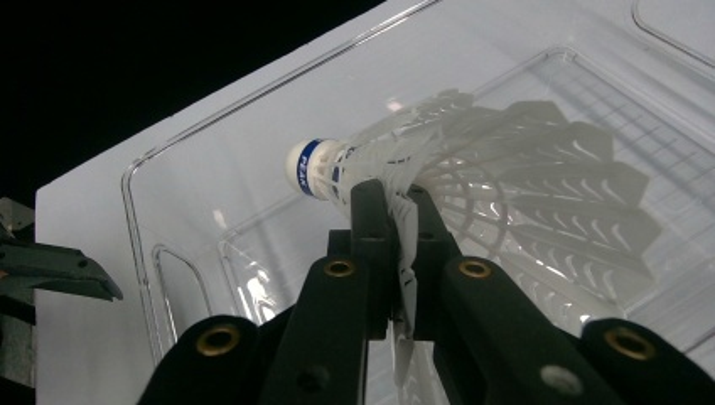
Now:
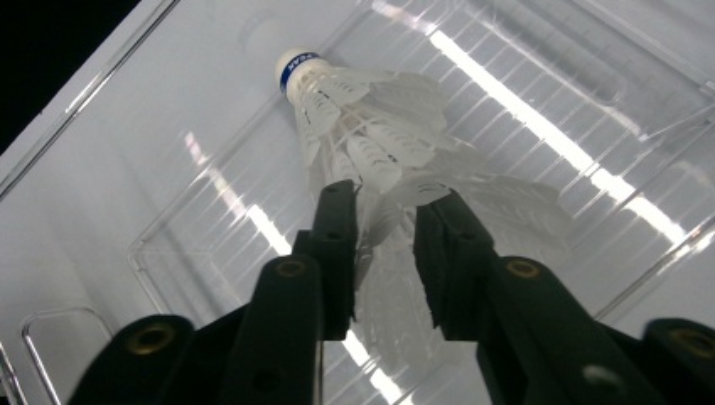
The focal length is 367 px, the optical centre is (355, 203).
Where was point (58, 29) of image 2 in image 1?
[212, 62]
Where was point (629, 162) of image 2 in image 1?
out of view
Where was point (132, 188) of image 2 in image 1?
[237, 187]
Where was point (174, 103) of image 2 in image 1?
[296, 129]
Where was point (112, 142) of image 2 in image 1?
[230, 149]
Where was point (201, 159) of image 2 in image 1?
hidden
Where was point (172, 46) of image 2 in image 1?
[306, 89]
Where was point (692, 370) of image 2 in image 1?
on the gripper
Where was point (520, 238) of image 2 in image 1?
[614, 290]
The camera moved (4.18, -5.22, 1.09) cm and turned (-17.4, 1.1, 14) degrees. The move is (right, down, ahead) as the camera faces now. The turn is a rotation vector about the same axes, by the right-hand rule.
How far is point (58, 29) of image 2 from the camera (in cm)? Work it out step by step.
Match in image 1: (212, 62)
Lens distortion: small
Without the rotation = (212, 62) rotated by (17.4, -1.1, -14) degrees = (128, -38)
Disparity in x = 128 − 58 = 70 px
Pixels from centre = 128 − 355 = -227 px
Depth = (focal length × move right − pixels from centre × move ahead) ÷ disparity = (367 × 4.18 − (-227) × 1.09) ÷ 70 = (1534.06 − (-247.43)) ÷ 70 = 1781.49 ÷ 70 = 25.4 cm
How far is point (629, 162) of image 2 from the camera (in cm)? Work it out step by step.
Match in image 1: out of view, so can't triangulate
Depth ≈ 14.6 cm
